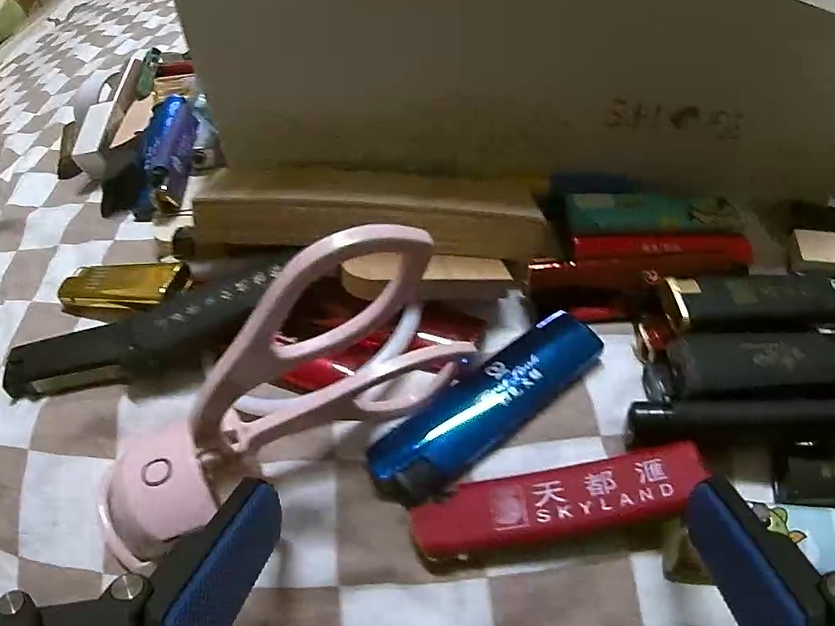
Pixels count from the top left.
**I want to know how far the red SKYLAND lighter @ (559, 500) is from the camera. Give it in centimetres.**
Approx. 11.9 cm

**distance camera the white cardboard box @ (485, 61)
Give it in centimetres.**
Approx. 14.4 cm

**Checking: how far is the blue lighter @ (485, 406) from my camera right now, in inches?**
Approx. 5.4 in

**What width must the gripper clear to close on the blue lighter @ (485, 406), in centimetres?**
Approx. 2.3 cm

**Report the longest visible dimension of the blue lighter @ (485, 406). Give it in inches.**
Approx. 3.2 in

